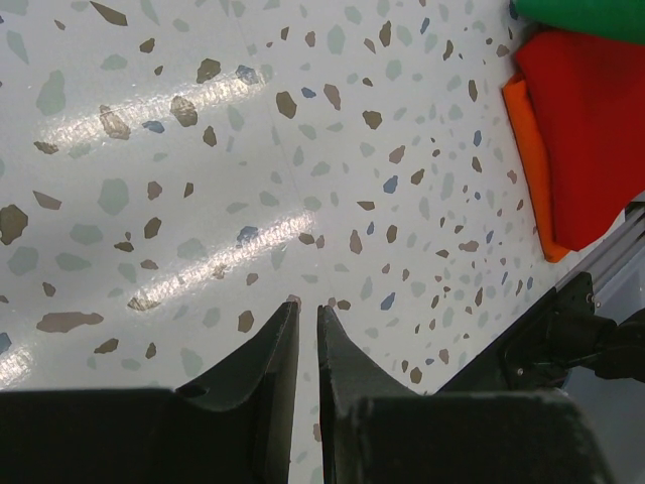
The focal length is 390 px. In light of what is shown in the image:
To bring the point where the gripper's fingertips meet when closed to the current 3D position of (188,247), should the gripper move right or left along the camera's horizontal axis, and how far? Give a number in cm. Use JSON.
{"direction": "left", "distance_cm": 8.2}

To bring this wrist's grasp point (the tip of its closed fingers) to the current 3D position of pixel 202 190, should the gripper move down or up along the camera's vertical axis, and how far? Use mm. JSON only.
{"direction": "up", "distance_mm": 60}

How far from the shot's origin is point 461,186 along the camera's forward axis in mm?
384

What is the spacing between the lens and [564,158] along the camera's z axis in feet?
1.309

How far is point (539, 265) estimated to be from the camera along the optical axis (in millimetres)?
477

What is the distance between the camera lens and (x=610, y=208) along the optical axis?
44.7 centimetres

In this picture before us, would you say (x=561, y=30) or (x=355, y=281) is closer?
(x=355, y=281)

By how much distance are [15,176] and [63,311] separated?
0.076 metres

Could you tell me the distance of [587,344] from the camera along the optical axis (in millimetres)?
432

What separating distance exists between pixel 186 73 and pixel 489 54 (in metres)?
0.296

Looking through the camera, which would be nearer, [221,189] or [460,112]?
[221,189]

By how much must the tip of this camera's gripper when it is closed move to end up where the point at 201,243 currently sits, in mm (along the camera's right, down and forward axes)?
(-75, -26, 107)

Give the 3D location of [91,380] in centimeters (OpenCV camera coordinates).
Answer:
(-14.1, 8.0, 23.0)

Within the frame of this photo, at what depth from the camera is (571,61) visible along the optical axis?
37.4 centimetres

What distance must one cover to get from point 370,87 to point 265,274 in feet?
0.555

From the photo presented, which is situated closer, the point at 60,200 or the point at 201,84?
the point at 60,200

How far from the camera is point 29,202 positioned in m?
0.204

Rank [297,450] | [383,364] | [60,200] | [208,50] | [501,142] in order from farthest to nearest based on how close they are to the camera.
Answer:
[501,142] → [297,450] → [208,50] → [60,200] → [383,364]

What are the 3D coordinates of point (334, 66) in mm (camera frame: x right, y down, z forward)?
(4, -134, 292)

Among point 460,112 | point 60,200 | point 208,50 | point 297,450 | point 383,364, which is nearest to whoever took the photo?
point 383,364

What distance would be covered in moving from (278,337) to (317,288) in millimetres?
200

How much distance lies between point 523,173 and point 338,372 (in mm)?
430

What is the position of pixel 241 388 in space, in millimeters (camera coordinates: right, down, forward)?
(-17, 27, 75)

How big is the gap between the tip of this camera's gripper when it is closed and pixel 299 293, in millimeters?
153

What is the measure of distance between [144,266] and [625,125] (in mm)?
511

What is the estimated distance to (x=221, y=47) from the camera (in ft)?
0.810

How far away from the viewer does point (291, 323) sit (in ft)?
0.405
